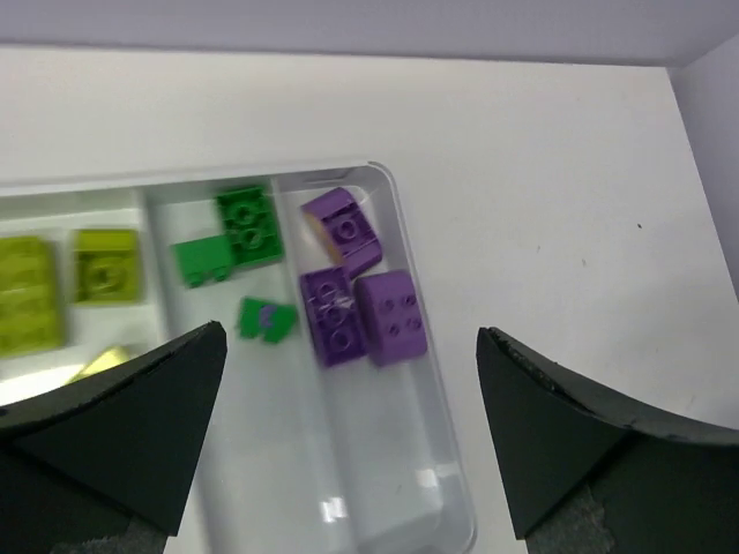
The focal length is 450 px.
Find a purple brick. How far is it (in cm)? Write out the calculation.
Position in the image: (335, 216)
Edge pixels: (322, 195), (367, 268)
Span in pixels = sqrt((367 - 322)^2 + (268 - 195)^2) = 86 px
True span ≈ 6.0 cm
Distance = focal length * true span / span in pixels = 450 * 6.0 / 86 = 31.4 cm
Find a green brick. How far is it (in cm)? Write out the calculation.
Position in the image: (245, 208)
Edge pixels: (241, 190), (259, 264)
Span in pixels = sqrt((259 - 241)^2 + (264 - 190)^2) = 76 px
True span ≈ 5.0 cm
Distance = focal length * true span / span in pixels = 450 * 5.0 / 76 = 29.6 cm
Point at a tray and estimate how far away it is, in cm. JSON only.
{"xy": [325, 461], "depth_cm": 30.2}
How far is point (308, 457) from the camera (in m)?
0.299
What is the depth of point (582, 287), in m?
0.417
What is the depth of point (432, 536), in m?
0.311
